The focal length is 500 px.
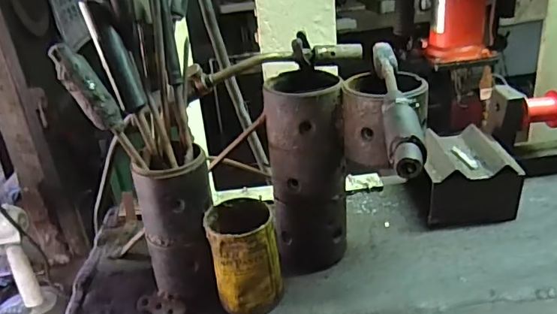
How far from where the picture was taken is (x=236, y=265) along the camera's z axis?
20.74 inches

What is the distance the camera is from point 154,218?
0.540 metres

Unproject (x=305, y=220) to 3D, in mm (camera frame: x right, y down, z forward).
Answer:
(31, 75, 585)

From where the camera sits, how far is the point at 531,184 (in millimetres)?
749

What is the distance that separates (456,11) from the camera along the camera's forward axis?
0.928 m

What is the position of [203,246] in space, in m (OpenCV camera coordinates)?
(-0.085, 0.101, 0.557)

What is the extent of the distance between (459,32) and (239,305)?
67.9cm

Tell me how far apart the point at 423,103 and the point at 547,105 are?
0.300 meters

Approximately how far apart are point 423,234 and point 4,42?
1.630m

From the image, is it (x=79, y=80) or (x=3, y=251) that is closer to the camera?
(x=79, y=80)

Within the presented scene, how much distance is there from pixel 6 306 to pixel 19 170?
0.529 meters

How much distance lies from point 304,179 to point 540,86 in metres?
0.901

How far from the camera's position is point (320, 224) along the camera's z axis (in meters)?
0.584

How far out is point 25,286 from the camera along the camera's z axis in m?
1.789

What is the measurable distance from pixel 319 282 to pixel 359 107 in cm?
22.7

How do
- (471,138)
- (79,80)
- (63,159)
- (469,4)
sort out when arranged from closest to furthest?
(79,80)
(471,138)
(469,4)
(63,159)

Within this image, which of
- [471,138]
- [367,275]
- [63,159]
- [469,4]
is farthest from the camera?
[63,159]

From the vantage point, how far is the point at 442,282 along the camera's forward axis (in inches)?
22.73

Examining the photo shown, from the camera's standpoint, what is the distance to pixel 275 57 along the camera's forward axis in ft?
1.922

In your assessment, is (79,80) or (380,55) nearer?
(79,80)

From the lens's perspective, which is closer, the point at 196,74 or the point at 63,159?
the point at 196,74

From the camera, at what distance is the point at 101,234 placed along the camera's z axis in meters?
0.733

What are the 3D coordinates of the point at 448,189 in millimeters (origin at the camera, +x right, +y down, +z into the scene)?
(222, 43, 646)
